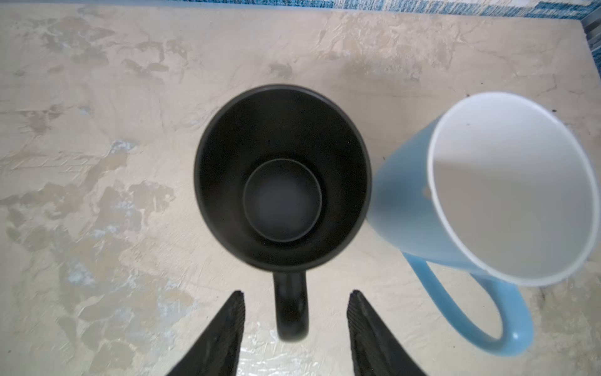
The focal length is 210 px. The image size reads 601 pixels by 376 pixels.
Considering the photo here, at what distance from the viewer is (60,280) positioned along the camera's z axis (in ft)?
0.544

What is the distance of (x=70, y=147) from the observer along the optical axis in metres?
0.185

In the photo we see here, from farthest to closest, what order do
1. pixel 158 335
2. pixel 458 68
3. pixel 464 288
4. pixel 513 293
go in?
pixel 458 68
pixel 464 288
pixel 158 335
pixel 513 293

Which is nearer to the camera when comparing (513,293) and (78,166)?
(513,293)

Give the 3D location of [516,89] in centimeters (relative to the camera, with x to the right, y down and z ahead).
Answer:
(24.3, -10.0, 23.4)

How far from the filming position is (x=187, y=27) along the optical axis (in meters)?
0.217

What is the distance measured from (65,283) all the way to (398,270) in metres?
0.273

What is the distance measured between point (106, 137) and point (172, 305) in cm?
14.9

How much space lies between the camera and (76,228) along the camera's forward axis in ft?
0.570

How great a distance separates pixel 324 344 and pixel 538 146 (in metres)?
0.187

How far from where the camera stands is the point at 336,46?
226mm

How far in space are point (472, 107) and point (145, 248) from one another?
0.241 m

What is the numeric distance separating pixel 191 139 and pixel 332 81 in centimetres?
14.9

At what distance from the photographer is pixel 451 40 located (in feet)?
0.786

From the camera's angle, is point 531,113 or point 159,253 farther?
point 159,253

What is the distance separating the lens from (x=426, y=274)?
15.3cm

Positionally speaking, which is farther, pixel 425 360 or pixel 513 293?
pixel 425 360

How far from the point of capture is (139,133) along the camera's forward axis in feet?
0.631

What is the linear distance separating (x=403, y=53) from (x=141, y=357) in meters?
0.355

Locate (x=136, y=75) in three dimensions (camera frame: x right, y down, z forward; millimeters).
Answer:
(-155, -99, 202)

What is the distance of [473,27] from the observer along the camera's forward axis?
0.245 m

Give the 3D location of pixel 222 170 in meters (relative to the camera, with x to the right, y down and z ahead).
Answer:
(-0.043, -0.009, 0.122)

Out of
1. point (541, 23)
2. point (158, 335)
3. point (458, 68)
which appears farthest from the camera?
point (541, 23)
